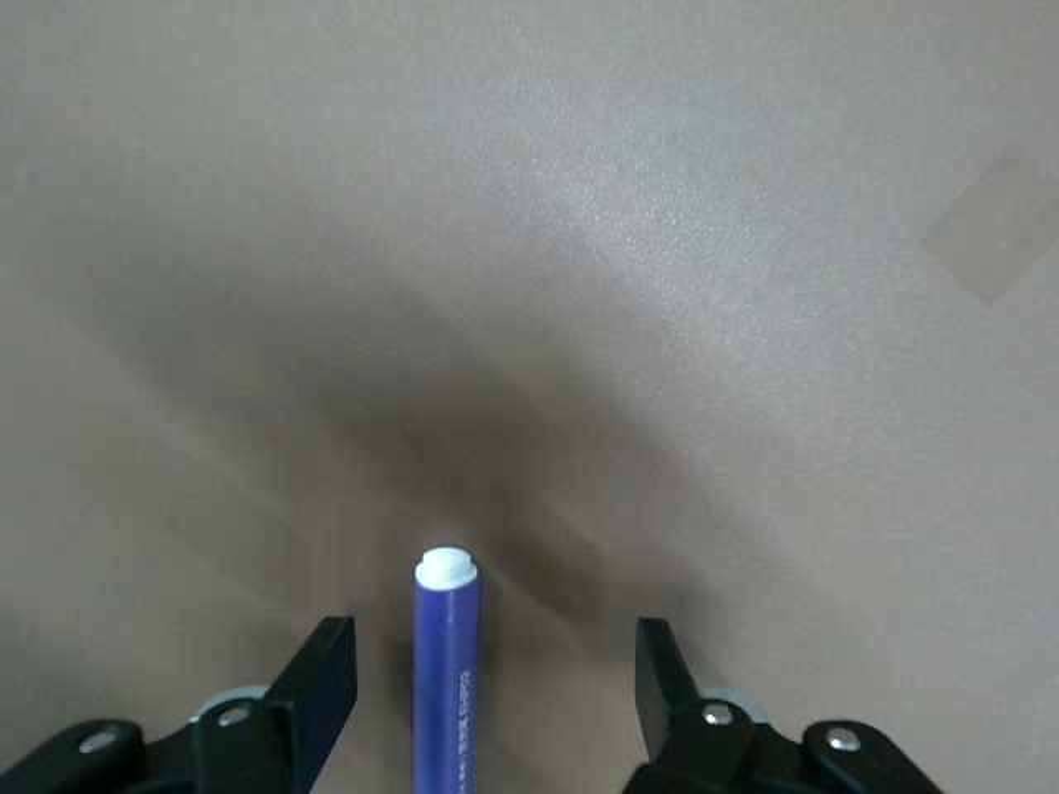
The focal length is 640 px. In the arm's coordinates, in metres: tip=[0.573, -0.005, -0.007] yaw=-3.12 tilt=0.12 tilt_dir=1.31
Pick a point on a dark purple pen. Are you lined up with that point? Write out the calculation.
Dark purple pen: pixel (447, 679)
Spot straight below the gripper: (494, 646)
Gap right in the image ≈ -0.009 m
Gap up in the image ≈ 0.001 m
Image right, in the arm's axes = (cos(yaw), sin(yaw)) = (cos(-3.12), sin(-3.12)) = (-1.000, -0.022)
Image up, in the arm's axes = (-sin(yaw), cos(yaw)) = (0.022, -1.000)
Move = gap right × image right + gap up × image up = -0.009 × (-1.000, -0.022) + 0.001 × (0.022, -1.000) = (0.009, -0.001) m
Target = tip + move = (0.573, -0.005) + (0.009, -0.001) = (0.582, -0.006) m
Length of the move = √(0.009² + (-0.001)²) = 0.009 m
Lined up (within 0.02 m)? 0.009 < 0.02, so yes
